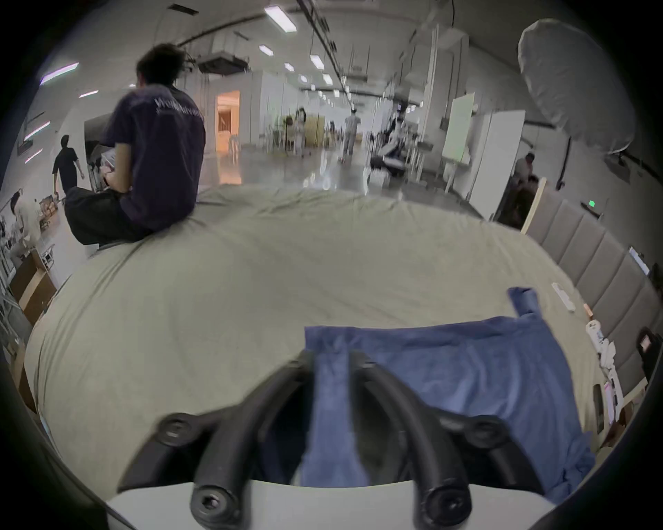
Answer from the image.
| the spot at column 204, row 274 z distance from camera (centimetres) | 25.6 |
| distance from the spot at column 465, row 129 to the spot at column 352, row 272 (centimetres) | 402.7 |
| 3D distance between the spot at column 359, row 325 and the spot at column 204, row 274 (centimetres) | 23.5 |
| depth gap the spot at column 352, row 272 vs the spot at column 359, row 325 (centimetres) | 6.1 |
